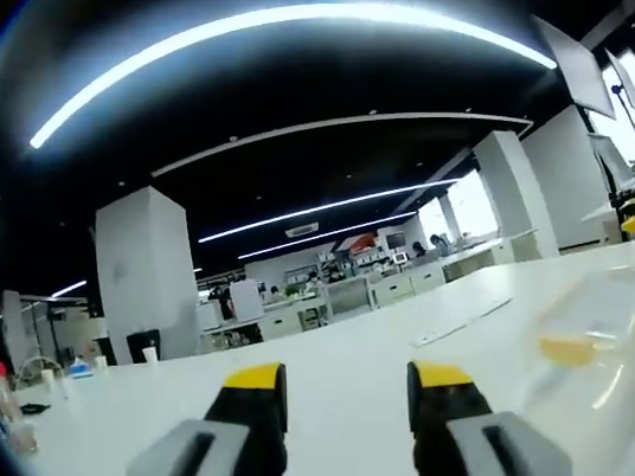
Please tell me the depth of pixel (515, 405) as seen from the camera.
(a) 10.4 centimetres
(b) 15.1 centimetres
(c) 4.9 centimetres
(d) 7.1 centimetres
b
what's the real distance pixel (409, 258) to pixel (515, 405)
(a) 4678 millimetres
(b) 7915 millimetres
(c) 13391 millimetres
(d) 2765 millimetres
a
